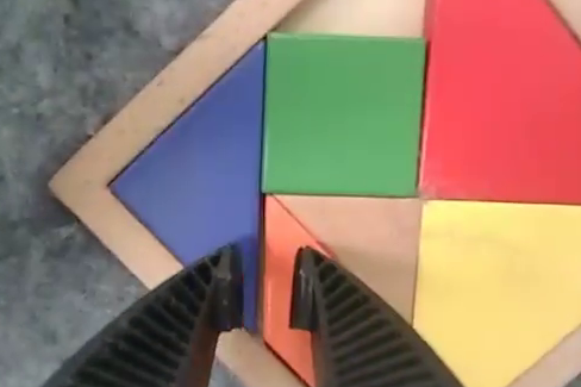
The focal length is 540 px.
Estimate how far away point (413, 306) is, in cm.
12.9
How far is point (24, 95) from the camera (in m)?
0.13
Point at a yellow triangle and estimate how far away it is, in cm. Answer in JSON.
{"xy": [523, 274], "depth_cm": 12.9}
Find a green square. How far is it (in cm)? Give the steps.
Location: (344, 112)
Opposite edges: (340, 194), (345, 36)
Span in pixels = √((345 − 340)² + (194 − 36)²) = 158 px
Physical span ≈ 3.6 cm
Distance = focal length × physical span ÷ span in pixels = 540 × 3.6 ÷ 158 = 12.3 cm
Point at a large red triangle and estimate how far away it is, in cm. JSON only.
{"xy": [523, 95], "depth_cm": 12.3}
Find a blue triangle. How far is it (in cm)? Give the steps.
Location: (207, 180)
Opposite edges: (113, 181), (258, 185)
Span in pixels = √((258 − 113)² + (185 − 181)²) = 145 px
Physical span ≈ 3.4 cm
Distance = focal length × physical span ÷ span in pixels = 540 × 3.4 ÷ 145 = 12.7 cm
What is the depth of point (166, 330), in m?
0.10
